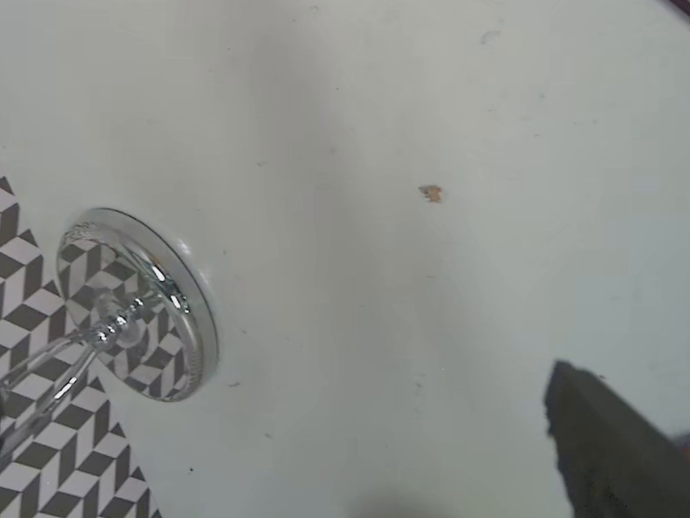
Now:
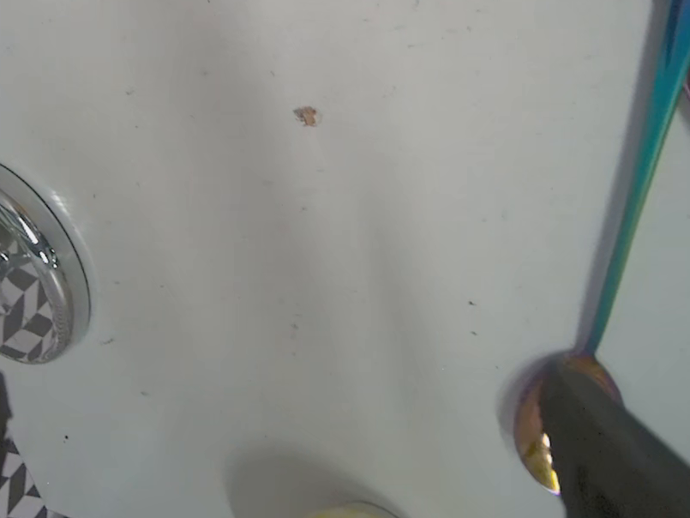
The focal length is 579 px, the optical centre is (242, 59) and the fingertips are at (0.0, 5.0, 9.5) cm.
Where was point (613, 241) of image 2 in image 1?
out of view
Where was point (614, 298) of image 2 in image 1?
out of view
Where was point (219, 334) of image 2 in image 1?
[344, 386]
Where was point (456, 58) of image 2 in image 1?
[583, 148]
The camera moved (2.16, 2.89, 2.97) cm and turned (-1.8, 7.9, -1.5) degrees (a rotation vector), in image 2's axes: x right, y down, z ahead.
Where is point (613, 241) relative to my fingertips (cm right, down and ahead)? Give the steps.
Same point in image 1: out of view, so can't triangulate
Depth ≈ 21.3 cm
Right of the camera ≈ 13.5 cm
Down from the camera ≈ 6.2 cm
From the fingertips = (right, down, depth) - fingertips = (13.5, 6.2, 21.3) - (0.0, 5.0, 9.5) = (13.5, 1.2, 11.8) cm
If I closed now, would that point be between the fingertips? no
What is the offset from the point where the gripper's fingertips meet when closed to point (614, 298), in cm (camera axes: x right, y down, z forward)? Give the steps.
Same point in image 1: out of view, so can't triangulate
Depth ≈ 21.5 cm
Right of the camera ≈ 13.7 cm
Down from the camera ≈ 8.2 cm
From the fingertips = (right, down, depth) - fingertips = (13.7, 8.2, 21.5) - (0.0, 5.0, 9.5) = (13.7, 3.2, 12.0) cm
If I closed now, would that point be between the fingertips? no
